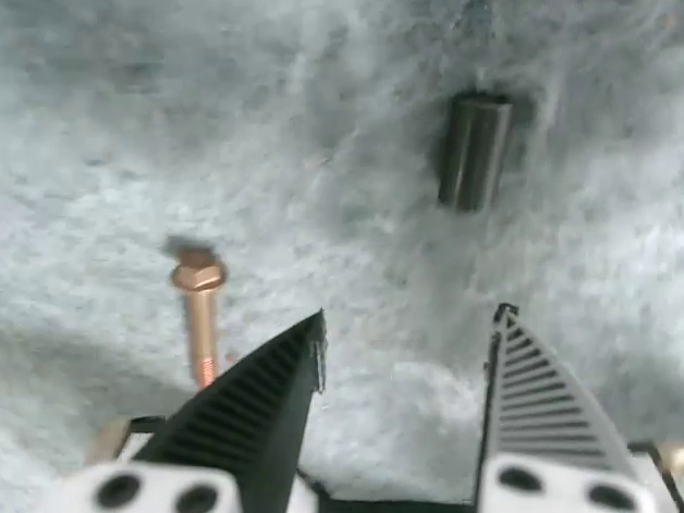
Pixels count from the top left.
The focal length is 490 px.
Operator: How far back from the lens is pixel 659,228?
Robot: Estimated at 6.6 inches.
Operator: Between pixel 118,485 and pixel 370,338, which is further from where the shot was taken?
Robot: Pixel 370,338 is further.
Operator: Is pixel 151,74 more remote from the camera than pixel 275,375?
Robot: Yes
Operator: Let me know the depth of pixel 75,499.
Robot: Estimated at 2.7 inches.
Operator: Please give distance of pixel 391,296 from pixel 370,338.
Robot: Roughly 0.9 inches.
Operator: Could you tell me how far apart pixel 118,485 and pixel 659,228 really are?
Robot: Just about 6.9 inches.
